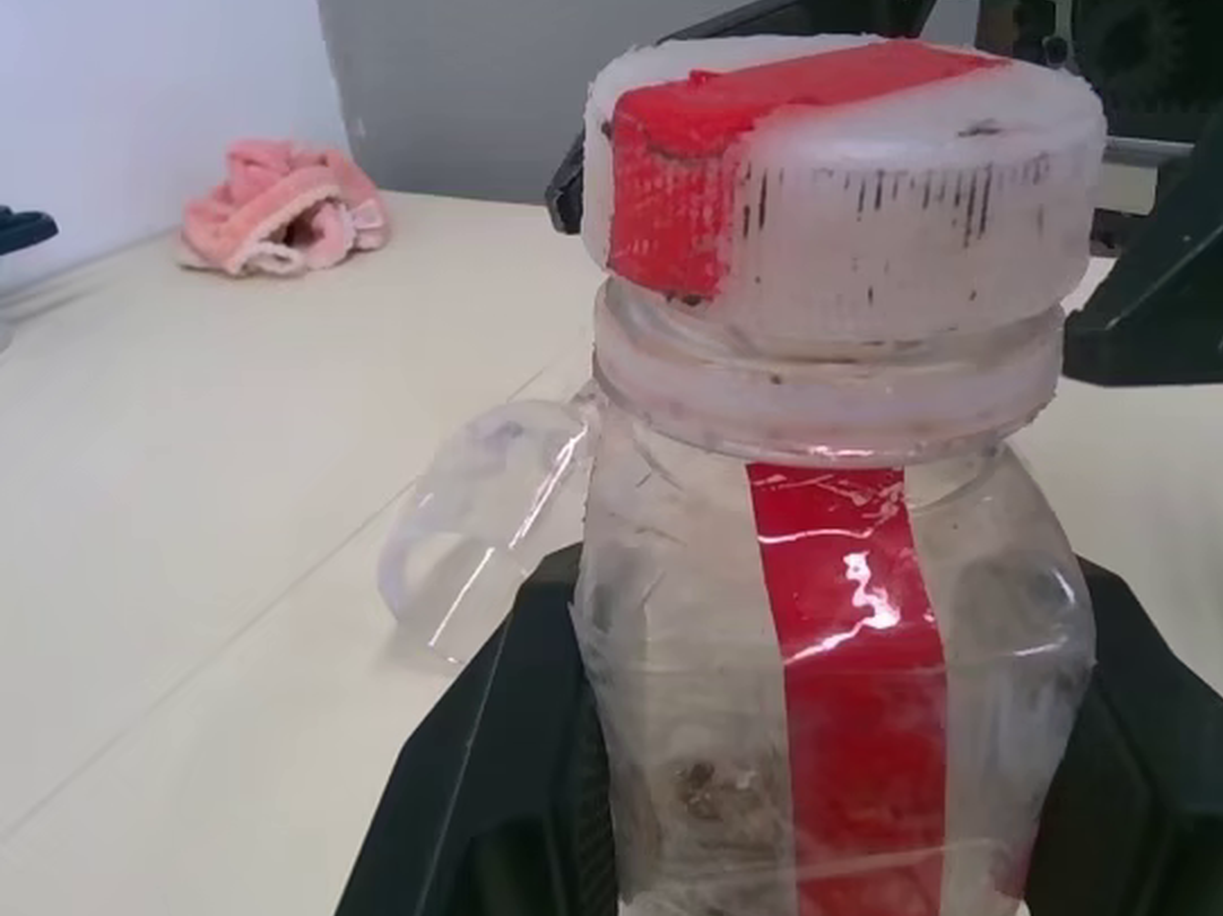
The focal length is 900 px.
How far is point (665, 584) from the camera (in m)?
0.065
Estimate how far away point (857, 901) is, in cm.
6.9
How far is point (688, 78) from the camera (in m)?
0.064
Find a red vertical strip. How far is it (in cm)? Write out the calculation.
Position in the image: (862, 702)
Edge pixels: (789, 745), (946, 729)
Span in pixels = √((946 - 789)² + (745 - 729)²) = 158 px
Actual span ≈ 1.1 cm
Distance = focal length · actual span / span in pixels = 900 · 1.1 / 158 = 6.3 cm
